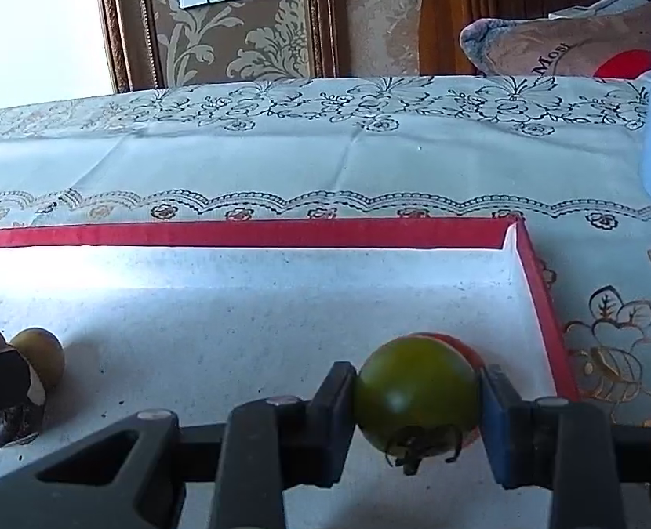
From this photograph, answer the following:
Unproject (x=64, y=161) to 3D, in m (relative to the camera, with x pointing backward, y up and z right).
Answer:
(-0.465, 0.084, -0.228)

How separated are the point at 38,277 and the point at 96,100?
1.284 ft

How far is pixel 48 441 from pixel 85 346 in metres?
0.057

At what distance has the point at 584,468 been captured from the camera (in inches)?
2.77

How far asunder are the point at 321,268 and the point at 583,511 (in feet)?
0.700

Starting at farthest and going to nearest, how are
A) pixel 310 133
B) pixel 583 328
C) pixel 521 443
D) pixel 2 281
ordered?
pixel 310 133
pixel 2 281
pixel 583 328
pixel 521 443

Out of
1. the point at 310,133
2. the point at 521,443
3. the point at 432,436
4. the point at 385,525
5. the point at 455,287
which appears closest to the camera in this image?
the point at 521,443

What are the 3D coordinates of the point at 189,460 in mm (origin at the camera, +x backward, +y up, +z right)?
(-94, -33, -24)

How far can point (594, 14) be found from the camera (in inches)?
46.12

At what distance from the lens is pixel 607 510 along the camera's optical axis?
60 millimetres

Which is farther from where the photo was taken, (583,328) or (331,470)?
(583,328)

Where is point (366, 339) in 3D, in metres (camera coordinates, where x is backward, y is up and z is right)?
(-0.241, -0.031, 0.017)

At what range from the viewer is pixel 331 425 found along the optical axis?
0.105 m

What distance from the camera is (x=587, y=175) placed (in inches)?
13.76

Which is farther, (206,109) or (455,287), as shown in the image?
(206,109)

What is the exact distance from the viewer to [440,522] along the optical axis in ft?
0.551

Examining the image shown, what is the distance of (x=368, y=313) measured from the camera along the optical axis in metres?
0.255

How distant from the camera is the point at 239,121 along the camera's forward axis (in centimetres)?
49.0

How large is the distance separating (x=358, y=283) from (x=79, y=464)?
0.649 feet

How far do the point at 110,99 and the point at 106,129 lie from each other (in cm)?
10.7

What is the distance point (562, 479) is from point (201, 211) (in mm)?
320

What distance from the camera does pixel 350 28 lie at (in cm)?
110.0

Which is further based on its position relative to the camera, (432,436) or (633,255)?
(633,255)
